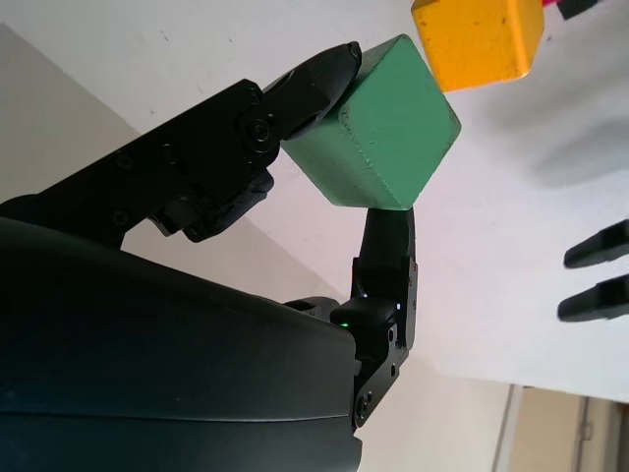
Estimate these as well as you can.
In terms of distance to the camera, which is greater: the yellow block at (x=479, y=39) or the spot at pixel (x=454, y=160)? spot at pixel (x=454, y=160)
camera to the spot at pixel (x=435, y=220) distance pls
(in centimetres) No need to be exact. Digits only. 45
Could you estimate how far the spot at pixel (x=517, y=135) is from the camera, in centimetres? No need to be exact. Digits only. 32
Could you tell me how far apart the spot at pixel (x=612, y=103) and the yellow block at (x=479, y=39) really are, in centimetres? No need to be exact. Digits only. 16
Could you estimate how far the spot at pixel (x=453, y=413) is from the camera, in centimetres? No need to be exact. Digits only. 76
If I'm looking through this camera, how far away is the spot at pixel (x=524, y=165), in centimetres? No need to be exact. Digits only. 34
